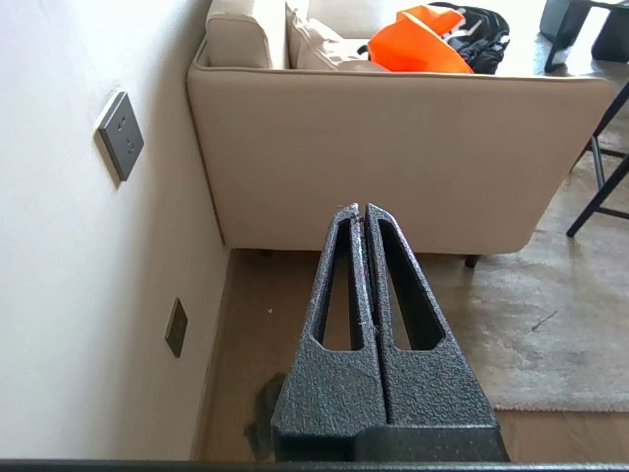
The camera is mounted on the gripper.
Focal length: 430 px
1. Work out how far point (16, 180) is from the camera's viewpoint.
Its depth is about 36.7 cm.
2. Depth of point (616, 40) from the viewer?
Around 227.1 cm.
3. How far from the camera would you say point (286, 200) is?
Maybe 105.4 cm.
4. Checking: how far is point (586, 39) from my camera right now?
Approximately 250.2 cm.
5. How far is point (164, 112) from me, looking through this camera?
Close to 71.5 cm.
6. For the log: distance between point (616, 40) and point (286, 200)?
The distance is about 231.1 cm.
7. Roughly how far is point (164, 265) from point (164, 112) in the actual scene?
Close to 25.7 cm.
